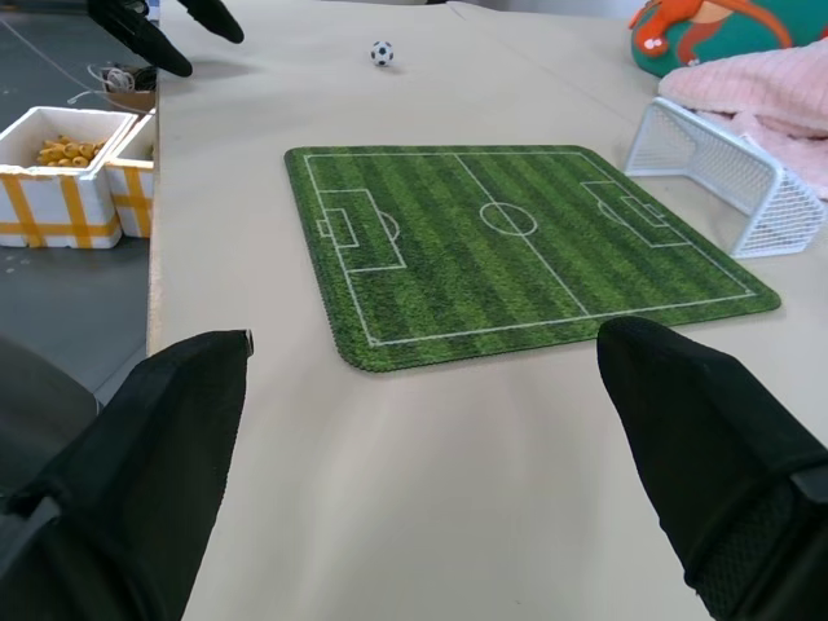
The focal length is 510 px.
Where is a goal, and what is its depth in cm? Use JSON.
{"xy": [725, 174], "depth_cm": 33.7}
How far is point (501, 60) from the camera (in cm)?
57.2
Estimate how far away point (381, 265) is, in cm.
24.7
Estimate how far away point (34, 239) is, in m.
1.361
